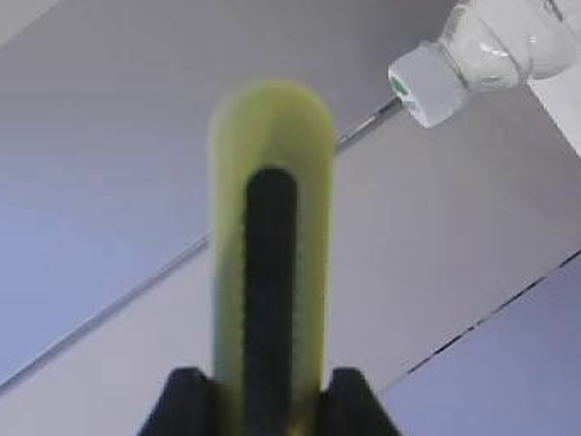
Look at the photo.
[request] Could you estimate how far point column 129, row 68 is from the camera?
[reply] 140.6 centimeters
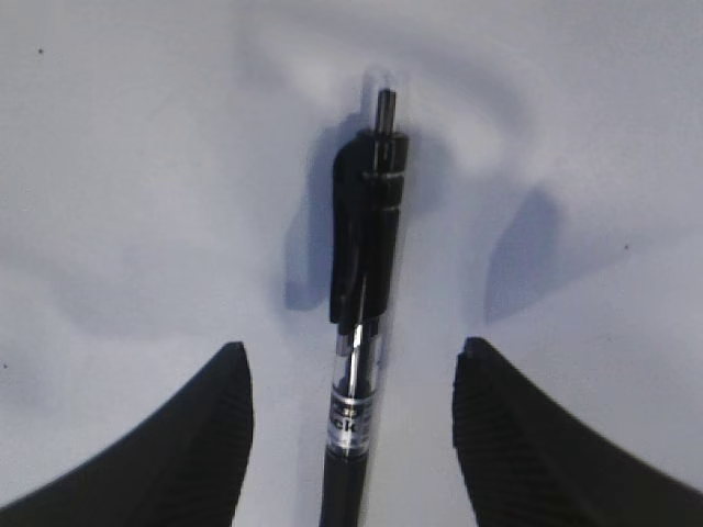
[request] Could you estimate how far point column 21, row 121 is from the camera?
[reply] 12.5 centimeters
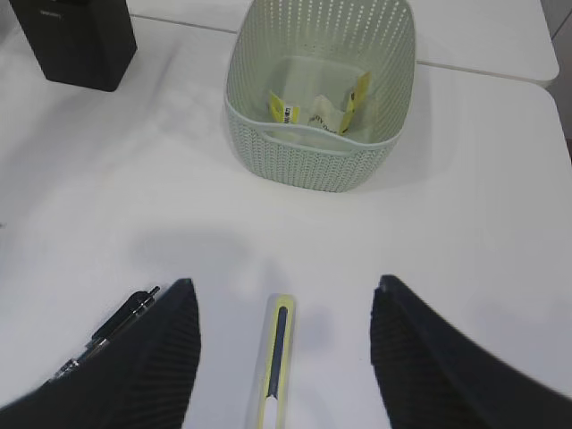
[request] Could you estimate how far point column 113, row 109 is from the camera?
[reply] 44.7 centimeters
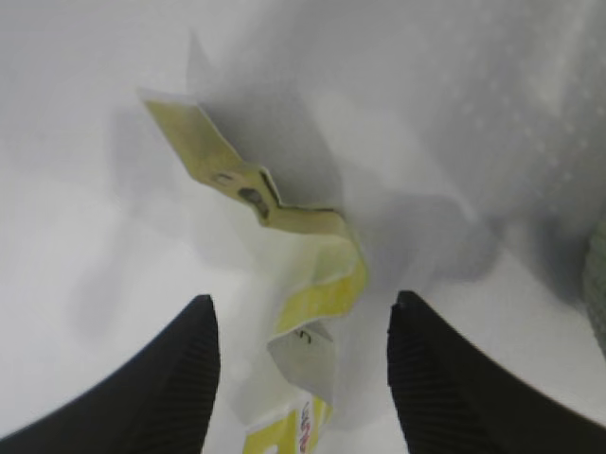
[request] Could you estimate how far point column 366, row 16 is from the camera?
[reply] 13.4 centimeters
